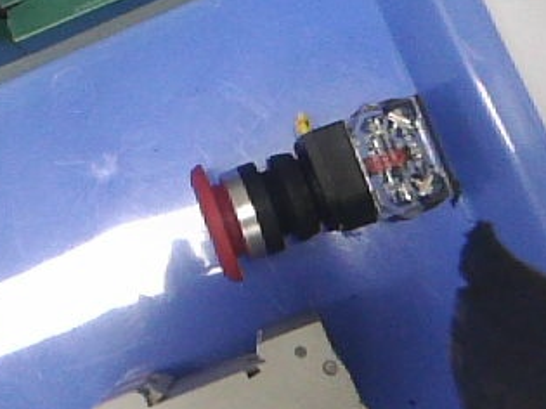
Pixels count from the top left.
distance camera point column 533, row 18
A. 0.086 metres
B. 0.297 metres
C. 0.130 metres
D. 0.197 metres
B.
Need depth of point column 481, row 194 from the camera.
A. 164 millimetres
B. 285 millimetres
B.
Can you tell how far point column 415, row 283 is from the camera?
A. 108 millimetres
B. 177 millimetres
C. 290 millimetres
C.
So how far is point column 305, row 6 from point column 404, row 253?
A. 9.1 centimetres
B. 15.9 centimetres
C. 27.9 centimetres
A.
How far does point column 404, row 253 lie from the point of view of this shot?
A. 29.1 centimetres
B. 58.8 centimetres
A.
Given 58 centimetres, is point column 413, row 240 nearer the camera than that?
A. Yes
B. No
A.
